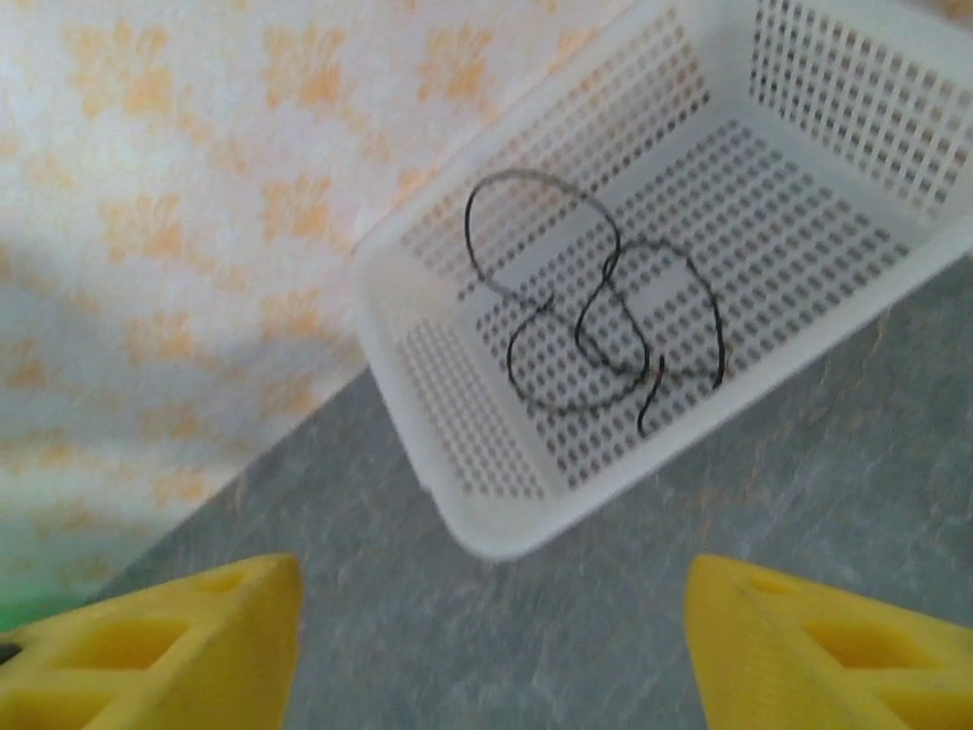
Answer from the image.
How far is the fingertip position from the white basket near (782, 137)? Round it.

roughly 43 cm

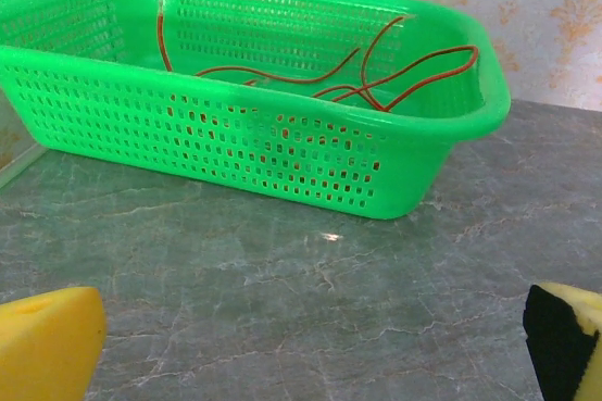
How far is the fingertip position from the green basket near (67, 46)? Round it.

roughly 38 cm

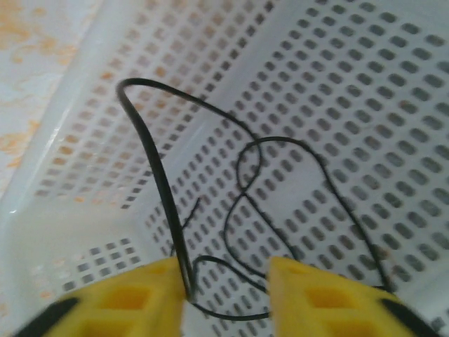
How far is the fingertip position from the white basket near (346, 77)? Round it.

roughly 15 cm

